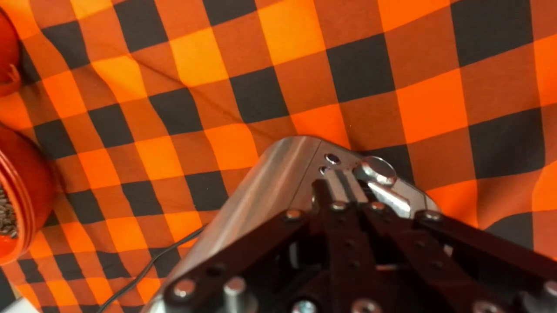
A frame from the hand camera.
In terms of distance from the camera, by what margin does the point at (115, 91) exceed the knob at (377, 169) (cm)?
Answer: 10.5 cm.
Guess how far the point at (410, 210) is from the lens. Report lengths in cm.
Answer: 19.3 cm.
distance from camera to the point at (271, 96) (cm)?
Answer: 26.6 cm.
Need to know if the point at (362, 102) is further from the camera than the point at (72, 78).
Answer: No.
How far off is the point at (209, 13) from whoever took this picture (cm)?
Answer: 25.6 cm.
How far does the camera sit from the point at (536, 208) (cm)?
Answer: 23.7 cm.
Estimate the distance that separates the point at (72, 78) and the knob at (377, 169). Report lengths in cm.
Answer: 30.5 cm.
